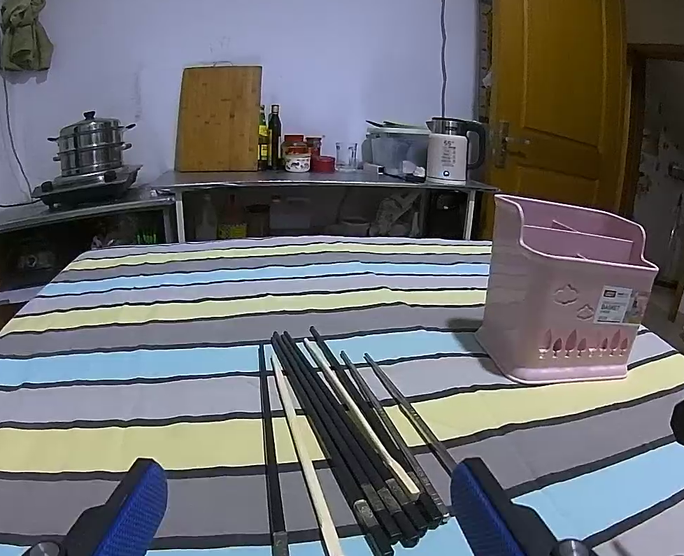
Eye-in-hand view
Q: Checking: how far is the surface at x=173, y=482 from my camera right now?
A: 21.1 centimetres
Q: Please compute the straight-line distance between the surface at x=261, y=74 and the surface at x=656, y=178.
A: 346.6 centimetres
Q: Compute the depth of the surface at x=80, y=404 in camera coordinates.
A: 26.6 centimetres
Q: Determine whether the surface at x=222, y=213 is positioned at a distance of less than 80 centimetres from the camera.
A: No
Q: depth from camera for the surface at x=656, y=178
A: 304.4 centimetres
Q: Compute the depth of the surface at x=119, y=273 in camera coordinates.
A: 53.5 centimetres
